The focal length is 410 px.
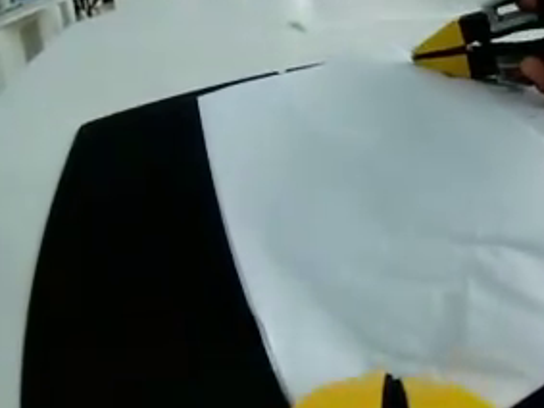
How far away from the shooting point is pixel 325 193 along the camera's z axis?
0.648 ft

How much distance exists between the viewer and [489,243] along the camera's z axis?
0.491 feet

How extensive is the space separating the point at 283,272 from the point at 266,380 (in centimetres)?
4.8

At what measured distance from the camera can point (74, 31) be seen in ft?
2.51

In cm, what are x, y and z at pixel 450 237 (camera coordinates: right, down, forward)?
(7.4, 1.5, 15.7)

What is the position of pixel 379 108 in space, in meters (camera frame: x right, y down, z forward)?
(0.069, -0.063, 0.255)

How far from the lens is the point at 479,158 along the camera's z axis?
0.634 feet

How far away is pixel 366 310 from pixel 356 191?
2.75 inches

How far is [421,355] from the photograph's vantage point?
0.400 feet

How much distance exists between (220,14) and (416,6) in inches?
12.10

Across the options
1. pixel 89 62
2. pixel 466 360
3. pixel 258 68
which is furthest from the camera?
pixel 89 62

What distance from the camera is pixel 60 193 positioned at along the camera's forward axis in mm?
247

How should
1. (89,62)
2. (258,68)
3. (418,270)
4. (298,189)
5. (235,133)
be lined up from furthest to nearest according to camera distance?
(89,62), (258,68), (235,133), (298,189), (418,270)

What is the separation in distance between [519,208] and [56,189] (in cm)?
27.9

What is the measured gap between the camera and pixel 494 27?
235 mm

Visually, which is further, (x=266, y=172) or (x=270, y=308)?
(x=266, y=172)

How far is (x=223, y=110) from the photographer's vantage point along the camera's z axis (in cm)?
29.5

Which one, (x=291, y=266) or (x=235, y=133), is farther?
(x=235, y=133)

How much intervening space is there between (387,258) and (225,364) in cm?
7.6

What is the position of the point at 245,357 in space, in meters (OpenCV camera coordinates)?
(-0.012, 0.054, 0.138)

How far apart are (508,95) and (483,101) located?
0.02m

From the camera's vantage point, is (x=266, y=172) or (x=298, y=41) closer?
(x=266, y=172)

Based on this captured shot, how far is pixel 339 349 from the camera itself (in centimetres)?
13.1
